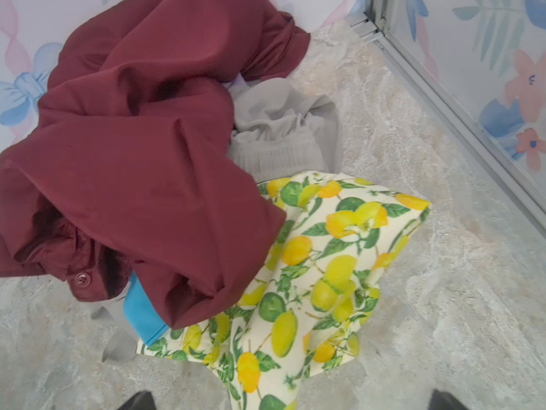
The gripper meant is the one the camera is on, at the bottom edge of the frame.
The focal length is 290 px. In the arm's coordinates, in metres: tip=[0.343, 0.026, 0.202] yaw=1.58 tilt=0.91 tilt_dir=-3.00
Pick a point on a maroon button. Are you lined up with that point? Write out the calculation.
Maroon button: pixel (83, 277)
Spot straight below the gripper: (322, 391)
Gap right in the picture ~ -0.188 m
Gap up in the picture ~ 0.082 m
Picture right, in the arm's axes = (cos(yaw), sin(yaw)) = (cos(1.58), sin(1.58)) = (-0.009, 1.000)
Picture up, in the arm's axes = (-sin(yaw), cos(yaw)) = (-1.000, -0.009)
Move = gap right * picture right + gap up * picture up = -0.188 * (-0.009, 1.000) + 0.082 * (-1.000, -0.009) = (-0.080, -0.189) m
New position = tip + move = (0.343, 0.026) + (-0.080, -0.189) = (0.263, -0.163) m
Length of the move = sqrt((-0.080)**2 + (-0.189)**2) = 0.205 m
Lined up (within 0.02 m)? 0.205 >= 0.02, so no
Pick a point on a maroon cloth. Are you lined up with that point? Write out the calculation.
Maroon cloth: pixel (120, 190)
Spot straight below the gripper: (322, 391)
Gap right in the picture ~ -0.130 m
Gap up in the picture ~ 0.125 m
Picture right, in the arm's axes = (cos(yaw), sin(yaw)) = (cos(1.58), sin(1.58)) = (-0.009, 1.000)
Picture up, in the arm's axes = (-sin(yaw), cos(yaw)) = (-1.000, -0.009)
Move = gap right * picture right + gap up * picture up = -0.130 * (-0.009, 1.000) + 0.125 * (-1.000, -0.009) = (-0.124, -0.131) m
New position = tip + move = (0.343, 0.026) + (-0.124, -0.131) = (0.219, -0.105) m
Length of the move = sqrt((-0.124)**2 + (-0.131)**2) = 0.180 m
Lined up (within 0.02 m)? 0.180 >= 0.02, so no
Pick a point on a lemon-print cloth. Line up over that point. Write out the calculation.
Lemon-print cloth: pixel (283, 336)
Spot straight below the gripper: (322, 391)
Gap right in the picture ~ -0.015 m
Gap up in the picture ~ 0.030 m
Picture right, in the arm's axes = (cos(yaw), sin(yaw)) = (cos(1.58), sin(1.58)) = (-0.009, 1.000)
Picture up, in the arm's axes = (-sin(yaw), cos(yaw)) = (-1.000, -0.009)
Move = gap right * picture right + gap up * picture up = -0.015 * (-0.009, 1.000) + 0.030 * (-1.000, -0.009) = (-0.030, -0.015) m
New position = tip + move = (0.343, 0.026) + (-0.030, -0.015) = (0.313, 0.011) m
Length of the move = sqrt((-0.030)**2 + (-0.015)**2) = 0.034 m
Lined up before the move (within 0.02 m)? 0.034 >= 0.02, so no
